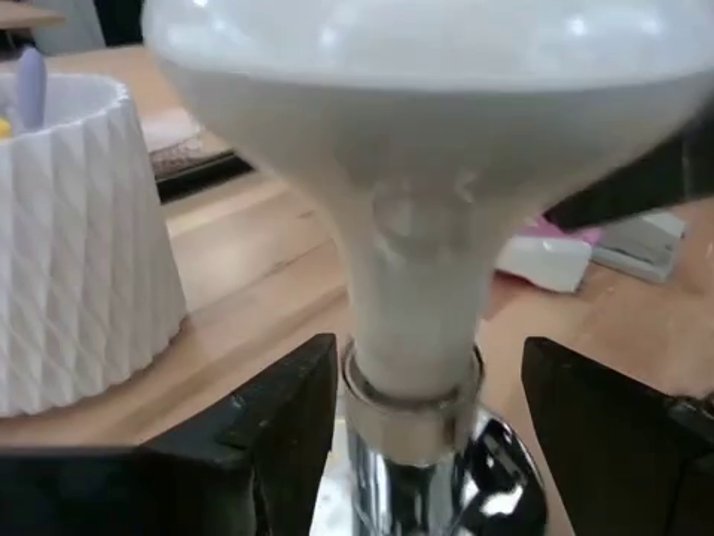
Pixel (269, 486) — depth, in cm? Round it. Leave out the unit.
6

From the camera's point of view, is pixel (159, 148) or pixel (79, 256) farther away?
pixel (159, 148)

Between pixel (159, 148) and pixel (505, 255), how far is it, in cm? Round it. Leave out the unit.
37

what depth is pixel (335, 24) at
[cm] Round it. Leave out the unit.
6

